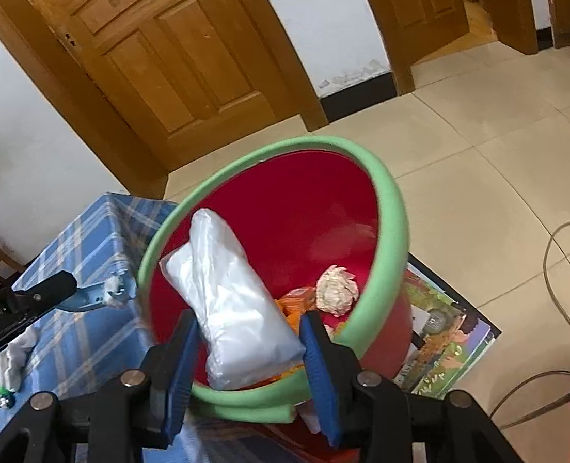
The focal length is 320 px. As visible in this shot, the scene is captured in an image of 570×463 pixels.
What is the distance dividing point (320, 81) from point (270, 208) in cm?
103.7

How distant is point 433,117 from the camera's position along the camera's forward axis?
109.4 centimetres

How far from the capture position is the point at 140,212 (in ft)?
1.571

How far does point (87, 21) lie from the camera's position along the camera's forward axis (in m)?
0.997

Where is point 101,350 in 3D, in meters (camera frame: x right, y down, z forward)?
(-0.144, 0.096, 0.209)

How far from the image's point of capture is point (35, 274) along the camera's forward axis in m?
0.366

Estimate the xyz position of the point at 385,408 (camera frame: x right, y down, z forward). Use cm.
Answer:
(2.5, 4.2, 6.5)

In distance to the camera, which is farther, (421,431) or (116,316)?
(116,316)

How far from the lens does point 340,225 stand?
1.220ft

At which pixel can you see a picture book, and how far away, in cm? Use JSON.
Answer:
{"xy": [444, 335], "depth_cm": 37.0}

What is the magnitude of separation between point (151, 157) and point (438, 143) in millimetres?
1354

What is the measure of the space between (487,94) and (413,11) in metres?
0.615

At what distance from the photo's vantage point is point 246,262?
12.3 cm

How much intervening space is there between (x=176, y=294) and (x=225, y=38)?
1278mm

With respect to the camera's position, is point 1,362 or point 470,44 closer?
point 1,362

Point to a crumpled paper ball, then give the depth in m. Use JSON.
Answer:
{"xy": [336, 289], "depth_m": 0.418}

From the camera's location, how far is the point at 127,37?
1.105 metres

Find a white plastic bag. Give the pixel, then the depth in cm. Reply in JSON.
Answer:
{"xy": [233, 304], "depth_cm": 10.9}

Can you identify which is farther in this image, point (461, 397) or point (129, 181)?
point (129, 181)

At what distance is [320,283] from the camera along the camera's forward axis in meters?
0.444
